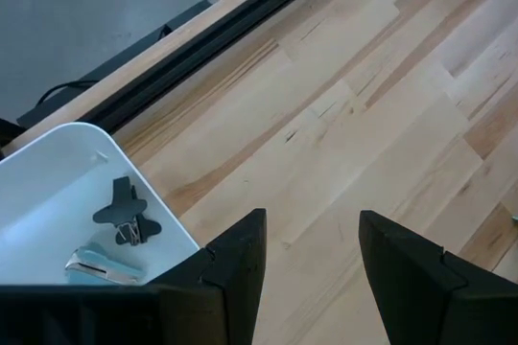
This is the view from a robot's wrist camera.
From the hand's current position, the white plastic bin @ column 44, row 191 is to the left.
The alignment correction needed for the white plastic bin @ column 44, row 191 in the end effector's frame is 21 cm to the left and 4 cm down.
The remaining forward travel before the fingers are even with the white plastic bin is 13 cm.
